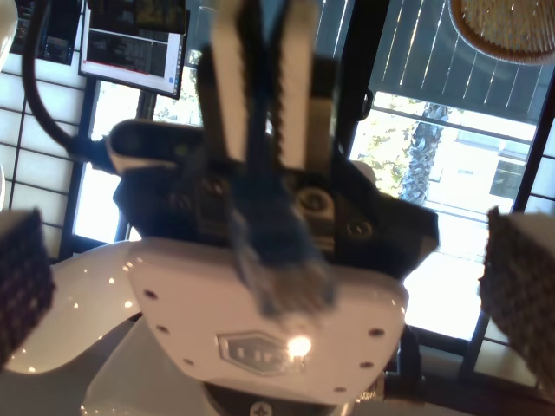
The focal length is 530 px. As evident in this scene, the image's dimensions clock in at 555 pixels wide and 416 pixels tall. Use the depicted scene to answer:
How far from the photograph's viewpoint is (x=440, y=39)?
103.68 inches

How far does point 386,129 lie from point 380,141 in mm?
75

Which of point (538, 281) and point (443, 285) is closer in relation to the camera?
point (538, 281)

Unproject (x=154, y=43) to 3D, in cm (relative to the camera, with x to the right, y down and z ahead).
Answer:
(-44.2, -61.4, 194.5)

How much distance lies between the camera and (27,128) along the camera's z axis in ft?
10.319

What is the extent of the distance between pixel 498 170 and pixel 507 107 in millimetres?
318

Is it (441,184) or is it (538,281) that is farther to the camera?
(441,184)

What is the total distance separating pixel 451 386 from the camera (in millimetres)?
2517

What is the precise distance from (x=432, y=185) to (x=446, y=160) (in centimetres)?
15.8

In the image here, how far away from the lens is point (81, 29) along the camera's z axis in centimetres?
206.2

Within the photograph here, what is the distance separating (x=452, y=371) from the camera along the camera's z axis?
8.319 feet

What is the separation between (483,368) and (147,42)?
2.100 meters

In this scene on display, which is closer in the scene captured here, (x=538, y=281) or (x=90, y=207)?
(x=538, y=281)

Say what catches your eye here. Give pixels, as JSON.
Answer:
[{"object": "plug", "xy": [287, 269]}]

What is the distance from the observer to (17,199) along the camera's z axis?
331.9cm

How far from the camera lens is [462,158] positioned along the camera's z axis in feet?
9.042

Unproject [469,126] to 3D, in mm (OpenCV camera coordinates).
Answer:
(988, -434, 2705)

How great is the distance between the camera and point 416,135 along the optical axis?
2803mm
